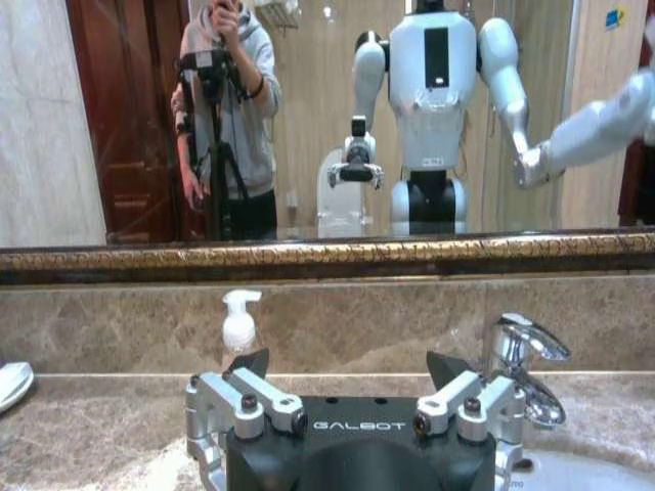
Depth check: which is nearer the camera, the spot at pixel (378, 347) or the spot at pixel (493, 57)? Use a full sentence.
Depth-wise, of the spot at pixel (378, 347) and the spot at pixel (493, 57), the nearer is the spot at pixel (378, 347).
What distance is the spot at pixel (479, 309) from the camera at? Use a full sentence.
From where the picture was taken, the spot at pixel (479, 309) is about 20.1 inches away.
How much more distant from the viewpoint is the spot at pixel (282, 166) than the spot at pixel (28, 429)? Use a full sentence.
The spot at pixel (282, 166) sits deeper in the scene than the spot at pixel (28, 429), by 89.3 inches.
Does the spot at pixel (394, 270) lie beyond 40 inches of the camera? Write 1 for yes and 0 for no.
0
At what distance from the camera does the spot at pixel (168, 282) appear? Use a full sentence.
The image puts the spot at pixel (168, 282) at a depth of 21.6 inches.
